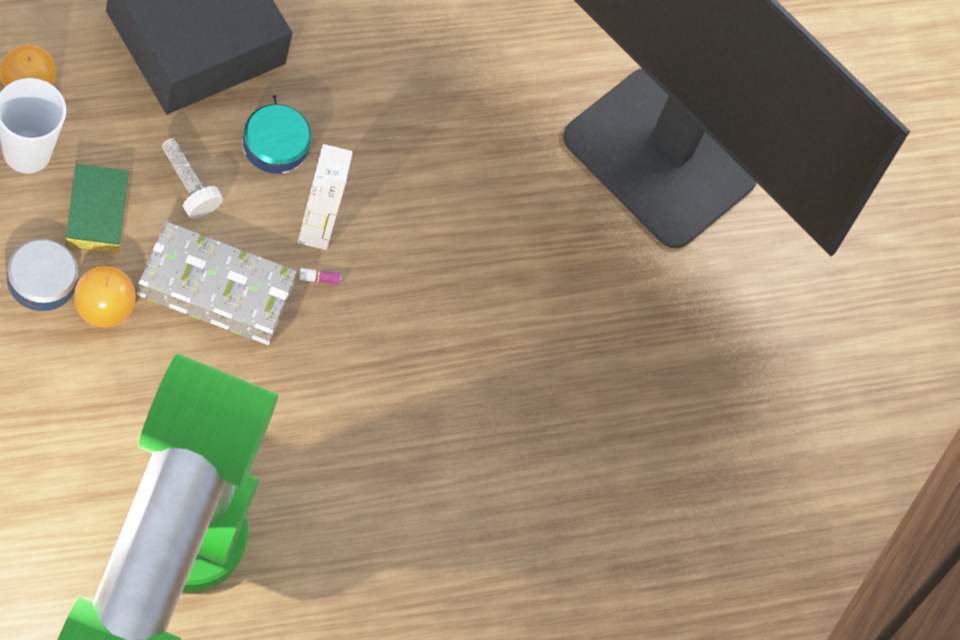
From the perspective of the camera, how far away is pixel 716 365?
4.041 meters

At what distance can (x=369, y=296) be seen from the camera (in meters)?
4.001

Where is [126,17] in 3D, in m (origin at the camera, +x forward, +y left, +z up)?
(4.036, 0.442, 0.378)

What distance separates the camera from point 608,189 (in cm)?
411.6

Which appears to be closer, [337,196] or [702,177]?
[337,196]

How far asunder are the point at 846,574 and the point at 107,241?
0.991 m

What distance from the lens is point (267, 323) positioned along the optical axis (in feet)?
12.866

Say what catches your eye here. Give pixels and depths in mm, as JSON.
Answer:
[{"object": "can", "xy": [42, 275], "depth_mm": 3901}]

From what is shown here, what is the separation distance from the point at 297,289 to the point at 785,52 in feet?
2.237

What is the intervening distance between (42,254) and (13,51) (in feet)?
0.891

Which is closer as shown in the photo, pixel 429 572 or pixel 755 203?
pixel 429 572

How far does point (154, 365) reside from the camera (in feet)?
12.846

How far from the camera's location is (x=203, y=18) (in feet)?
13.214

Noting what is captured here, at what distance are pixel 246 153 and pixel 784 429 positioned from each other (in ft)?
2.478

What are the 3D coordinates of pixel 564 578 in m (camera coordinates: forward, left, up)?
(3.889, -0.102, -0.311)

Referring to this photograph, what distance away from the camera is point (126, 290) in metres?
3.884

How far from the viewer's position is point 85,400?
3.882 metres
